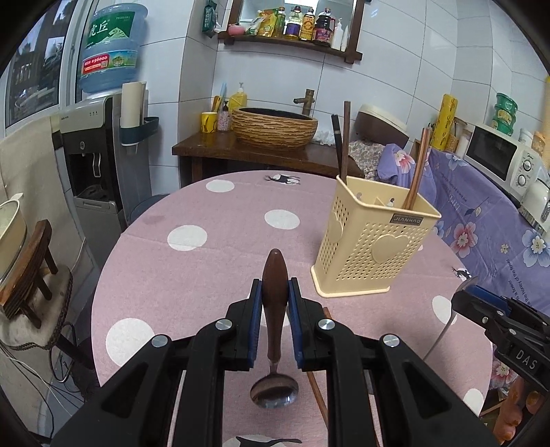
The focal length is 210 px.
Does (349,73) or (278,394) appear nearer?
(278,394)

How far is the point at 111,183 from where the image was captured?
609 mm

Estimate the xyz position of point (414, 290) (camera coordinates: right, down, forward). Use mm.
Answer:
(255, 109, 315)

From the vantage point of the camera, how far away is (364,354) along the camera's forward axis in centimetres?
6.2

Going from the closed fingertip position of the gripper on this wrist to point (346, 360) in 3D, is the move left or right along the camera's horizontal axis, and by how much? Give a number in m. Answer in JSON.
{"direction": "right", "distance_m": 0.023}

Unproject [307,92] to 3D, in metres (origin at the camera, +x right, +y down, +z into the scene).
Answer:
(0.167, -0.712, 0.911)

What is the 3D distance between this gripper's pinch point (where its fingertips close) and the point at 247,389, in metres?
0.140

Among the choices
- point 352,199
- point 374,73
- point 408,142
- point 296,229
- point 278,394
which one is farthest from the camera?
point 408,142

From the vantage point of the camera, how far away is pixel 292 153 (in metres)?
0.826

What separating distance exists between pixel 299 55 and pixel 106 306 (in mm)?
1293

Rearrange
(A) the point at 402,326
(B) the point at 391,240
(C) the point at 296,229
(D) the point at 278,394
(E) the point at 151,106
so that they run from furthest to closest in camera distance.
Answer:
1. (E) the point at 151,106
2. (C) the point at 296,229
3. (A) the point at 402,326
4. (B) the point at 391,240
5. (D) the point at 278,394

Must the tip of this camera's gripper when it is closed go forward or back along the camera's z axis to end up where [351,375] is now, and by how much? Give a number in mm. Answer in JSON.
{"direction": "back", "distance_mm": 82}

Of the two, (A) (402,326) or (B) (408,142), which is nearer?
(A) (402,326)

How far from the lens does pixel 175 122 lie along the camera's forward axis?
740 mm

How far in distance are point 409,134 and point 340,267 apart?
1313 millimetres

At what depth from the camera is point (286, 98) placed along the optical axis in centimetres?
101.7

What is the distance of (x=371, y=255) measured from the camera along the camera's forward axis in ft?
0.799

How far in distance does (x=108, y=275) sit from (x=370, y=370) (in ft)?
1.130

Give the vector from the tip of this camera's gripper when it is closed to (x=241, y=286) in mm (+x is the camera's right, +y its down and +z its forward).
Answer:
(-46, 43, 153)

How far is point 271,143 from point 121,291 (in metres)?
0.729

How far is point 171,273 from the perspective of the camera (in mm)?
276

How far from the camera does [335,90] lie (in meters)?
0.966

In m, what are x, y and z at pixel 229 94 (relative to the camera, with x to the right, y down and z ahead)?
(-0.261, -0.776, 1.003)

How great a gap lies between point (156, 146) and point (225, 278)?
0.833 m

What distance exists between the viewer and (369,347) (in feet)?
0.218

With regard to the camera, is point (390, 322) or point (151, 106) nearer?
point (390, 322)

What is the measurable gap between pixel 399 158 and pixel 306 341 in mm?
915
